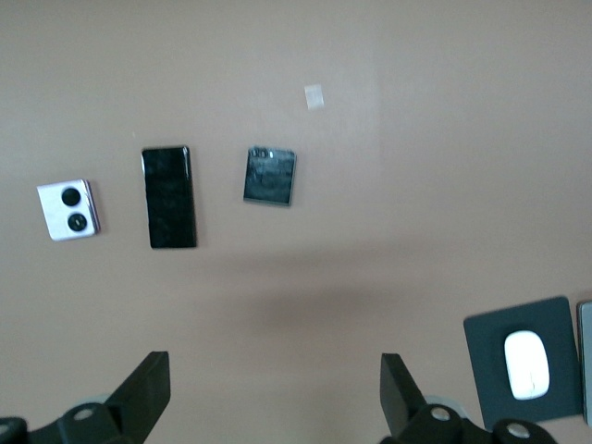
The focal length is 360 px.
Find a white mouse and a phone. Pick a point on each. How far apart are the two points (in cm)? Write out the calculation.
White mouse: at (527, 363), depth ≈ 54.2 cm
Phone: at (167, 164), depth ≈ 54.1 cm
Offset across the image ≈ 62.6 cm
Depth offset = 54.2 − 54.1 = 0.1 cm
Straight-line distance = √(offset across the image² + depth offset²) = √(62.6² + 0.1²) = 62.6 cm
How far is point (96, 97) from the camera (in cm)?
53.8
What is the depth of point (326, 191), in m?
0.542
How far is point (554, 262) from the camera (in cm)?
53.9
